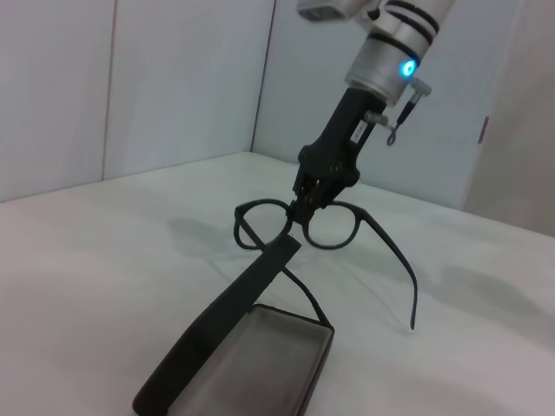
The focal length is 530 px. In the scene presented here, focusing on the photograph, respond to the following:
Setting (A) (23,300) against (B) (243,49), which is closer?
(A) (23,300)

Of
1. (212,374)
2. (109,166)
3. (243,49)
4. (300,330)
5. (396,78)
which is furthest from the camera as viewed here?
(243,49)

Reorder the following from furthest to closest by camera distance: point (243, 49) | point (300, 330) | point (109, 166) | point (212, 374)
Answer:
point (243, 49), point (109, 166), point (300, 330), point (212, 374)

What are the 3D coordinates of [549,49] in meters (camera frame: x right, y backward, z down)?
(0.410, -0.811, -0.239)

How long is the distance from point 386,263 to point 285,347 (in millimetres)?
236

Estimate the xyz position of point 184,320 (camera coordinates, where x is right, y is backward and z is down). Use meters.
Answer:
(-0.070, -0.400, 0.085)

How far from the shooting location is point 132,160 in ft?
2.331

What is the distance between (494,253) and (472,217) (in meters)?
0.165

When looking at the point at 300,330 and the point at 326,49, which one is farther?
the point at 326,49

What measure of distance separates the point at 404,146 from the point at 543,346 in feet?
1.613

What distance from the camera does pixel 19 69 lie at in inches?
20.28

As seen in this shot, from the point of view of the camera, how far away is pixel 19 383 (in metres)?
0.304

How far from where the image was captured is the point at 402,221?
752 millimetres

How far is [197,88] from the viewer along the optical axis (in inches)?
31.36

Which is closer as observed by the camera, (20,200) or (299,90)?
(20,200)

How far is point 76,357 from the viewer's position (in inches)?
13.23

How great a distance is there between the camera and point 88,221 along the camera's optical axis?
545mm

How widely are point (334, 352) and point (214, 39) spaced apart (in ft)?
1.829

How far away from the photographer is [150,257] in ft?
1.618

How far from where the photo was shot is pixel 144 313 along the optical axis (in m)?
0.399

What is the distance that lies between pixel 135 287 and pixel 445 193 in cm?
61.7

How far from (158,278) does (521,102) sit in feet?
2.163

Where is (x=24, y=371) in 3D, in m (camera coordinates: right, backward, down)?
(-0.150, -0.315, 0.097)
